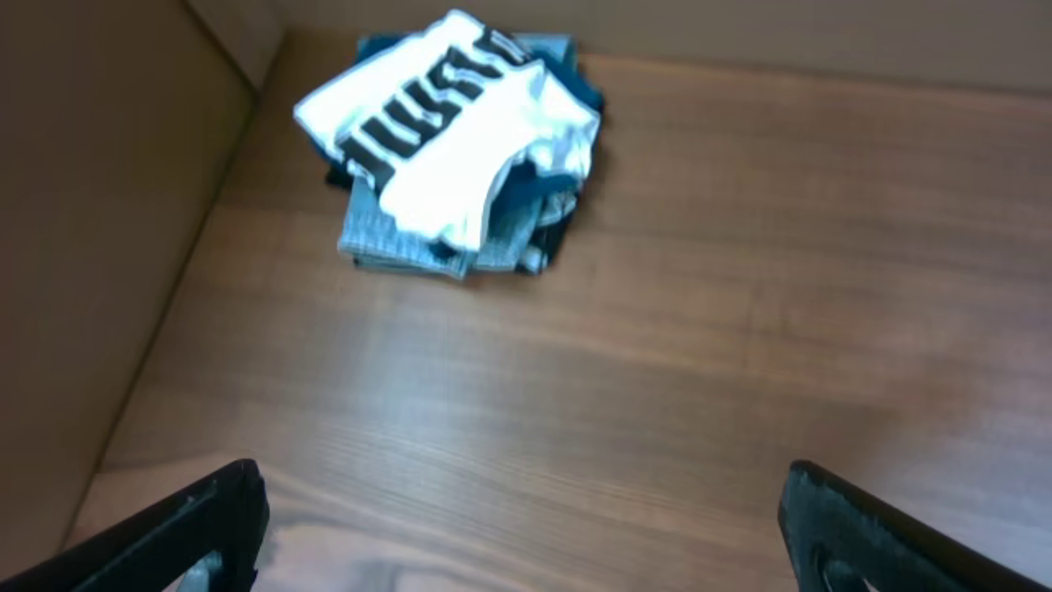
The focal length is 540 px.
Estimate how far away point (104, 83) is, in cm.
49.7
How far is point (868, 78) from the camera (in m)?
0.622
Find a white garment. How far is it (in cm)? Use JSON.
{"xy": [451, 109], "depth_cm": 50.0}
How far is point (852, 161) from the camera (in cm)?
58.7
